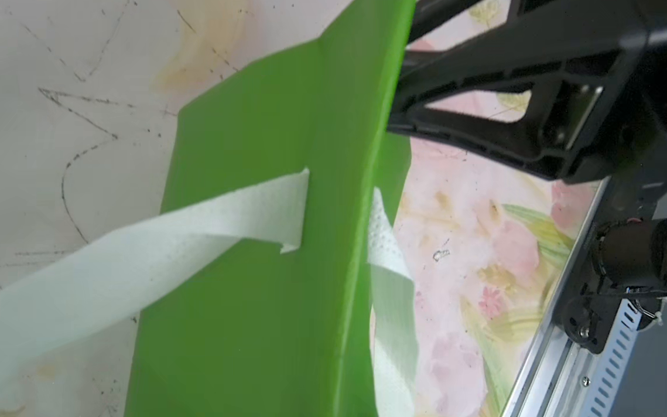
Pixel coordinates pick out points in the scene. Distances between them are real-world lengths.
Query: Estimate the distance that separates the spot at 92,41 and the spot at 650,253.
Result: about 0.479 m
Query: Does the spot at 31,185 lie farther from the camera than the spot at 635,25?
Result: yes
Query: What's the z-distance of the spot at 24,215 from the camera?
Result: about 0.260 m
